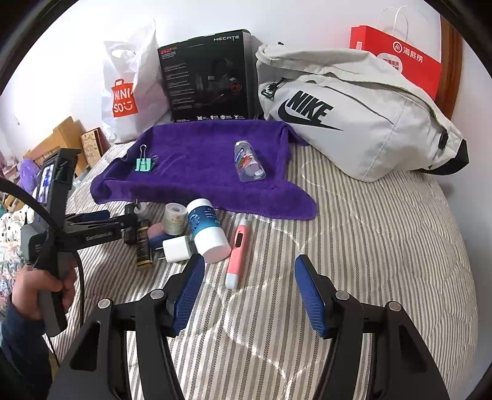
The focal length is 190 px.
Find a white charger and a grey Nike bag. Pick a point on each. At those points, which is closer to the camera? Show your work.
White charger: at (175, 249), depth ≈ 19.7 cm
Grey Nike bag: at (354, 114), depth ≈ 22.1 cm
Compare the depths: 19.7 < 22.1
Closer to the camera: white charger
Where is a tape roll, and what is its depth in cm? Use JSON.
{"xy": [175, 218], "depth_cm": 21.3}
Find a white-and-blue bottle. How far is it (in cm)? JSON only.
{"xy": [207, 229], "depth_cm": 20.2}
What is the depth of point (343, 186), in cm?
27.5
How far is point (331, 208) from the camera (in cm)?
25.0
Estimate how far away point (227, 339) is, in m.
0.154
